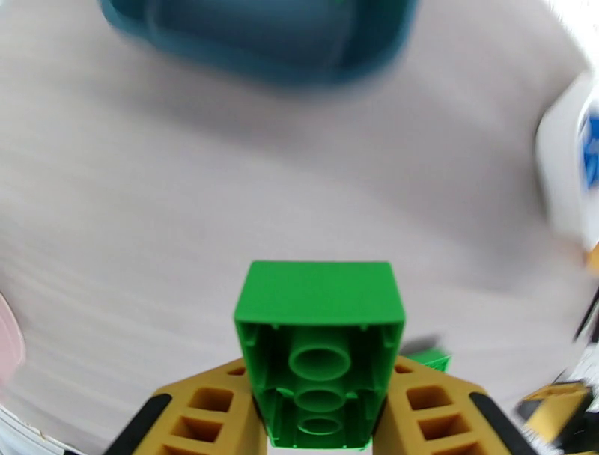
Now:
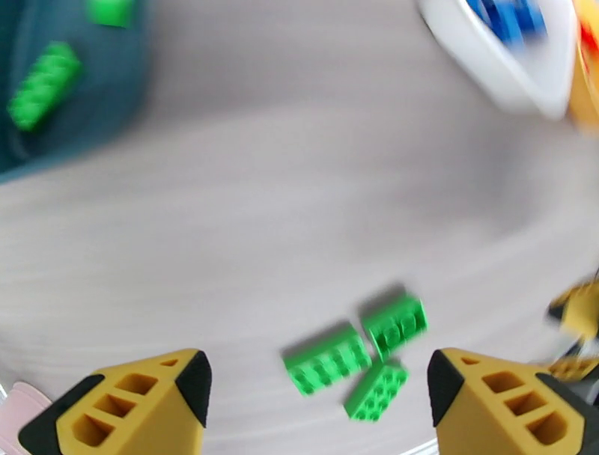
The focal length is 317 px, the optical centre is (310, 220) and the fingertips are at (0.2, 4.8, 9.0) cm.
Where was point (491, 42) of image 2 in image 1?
[578, 181]
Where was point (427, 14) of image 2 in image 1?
[540, 133]
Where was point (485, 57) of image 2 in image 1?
[566, 188]
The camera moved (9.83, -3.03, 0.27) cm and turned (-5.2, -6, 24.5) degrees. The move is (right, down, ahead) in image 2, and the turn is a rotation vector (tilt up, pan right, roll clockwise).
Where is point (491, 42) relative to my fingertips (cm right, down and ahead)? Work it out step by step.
In image 1: (578, 181)
Lens distortion: too large to triangulate
Estimated depth ~ 16.4 cm
Right of the camera ~ 12.8 cm
Down from the camera ~ -12.6 cm
Offset = (right, down, depth) - fingertips = (12.8, -12.6, 16.4) - (0.2, 4.8, 9.0) = (12.6, -17.4, 7.4) cm
Between the fingers? no
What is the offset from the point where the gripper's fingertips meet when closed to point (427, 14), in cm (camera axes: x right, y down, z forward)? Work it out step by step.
In image 1: (540, 133)
Lens distortion: too large to triangulate
Estimated depth ~ 20.2 cm
Right of the camera ~ 9.6 cm
Down from the camera ~ -17.0 cm
Offset = (right, down, depth) - fingertips = (9.6, -17.0, 20.2) - (0.2, 4.8, 9.0) = (9.4, -21.8, 11.2) cm
Between the fingers? no
